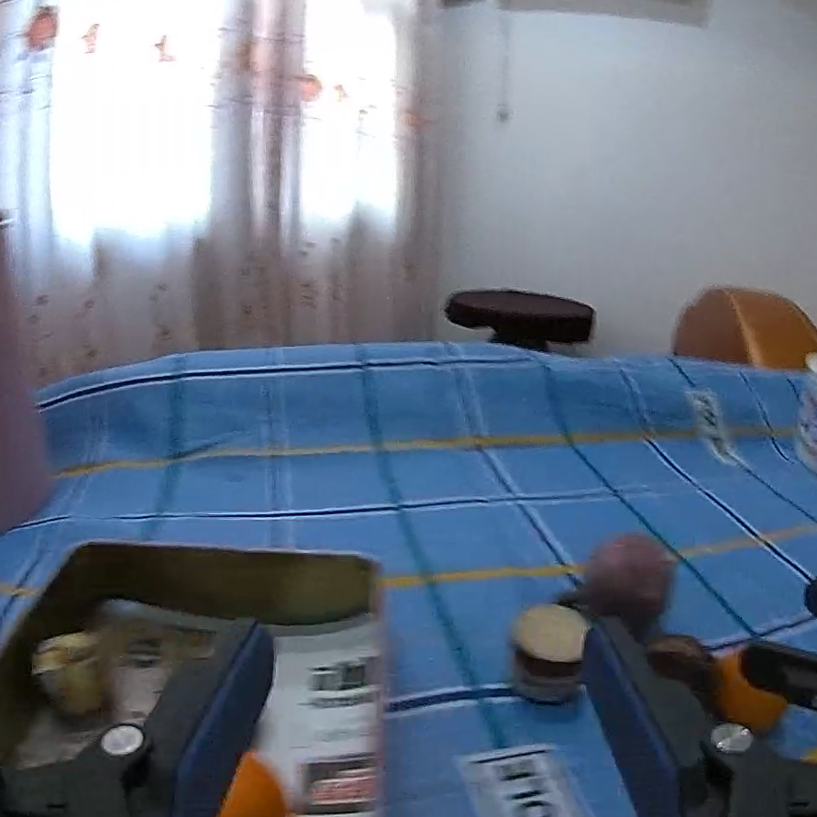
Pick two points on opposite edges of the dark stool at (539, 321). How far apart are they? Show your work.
Actual size ≈ 58.9 cm
Opposite edges: (444, 303), (592, 332)
Size in pixels = √((592 - 444)² + (332 - 303)²) = 151 px
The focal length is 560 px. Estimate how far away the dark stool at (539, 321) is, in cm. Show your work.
Distance from the camera = focal length × actual size / size in pixels = 560 × 58.9 / 151 = 218.4 cm
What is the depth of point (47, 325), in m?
0.850
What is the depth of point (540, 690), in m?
0.216
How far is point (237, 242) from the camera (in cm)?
127.8
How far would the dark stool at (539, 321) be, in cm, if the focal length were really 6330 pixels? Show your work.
Distance from the camera = focal length × actual size / size in pixels = 6330 × 58.9 / 151 = 2469.1 cm
